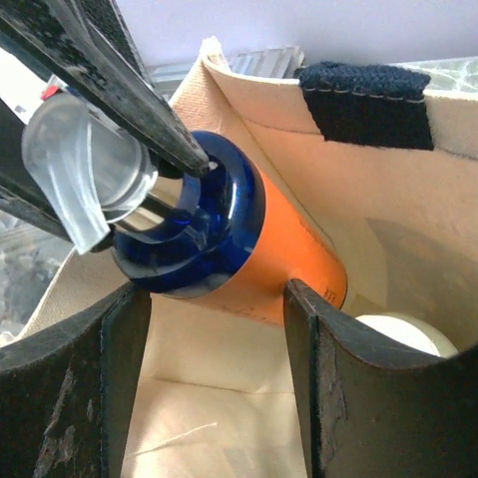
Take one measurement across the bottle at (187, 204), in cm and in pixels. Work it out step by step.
True size ≈ 5.1 cm
Endpoints: (164, 293), (206, 132)
Apparent size = √((206 − 164)² + (293 − 132)²) = 166 px
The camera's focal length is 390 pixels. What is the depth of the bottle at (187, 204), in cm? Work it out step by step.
Depth = focal length × true size ÷ apparent size = 390 × 5.1 ÷ 166 = 12.0 cm
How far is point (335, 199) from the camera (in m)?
0.19
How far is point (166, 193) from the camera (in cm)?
10.2
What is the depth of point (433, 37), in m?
0.43
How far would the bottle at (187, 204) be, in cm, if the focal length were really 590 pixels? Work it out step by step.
Depth = focal length × true size ÷ apparent size = 590 × 5.1 ÷ 166 = 18.1 cm
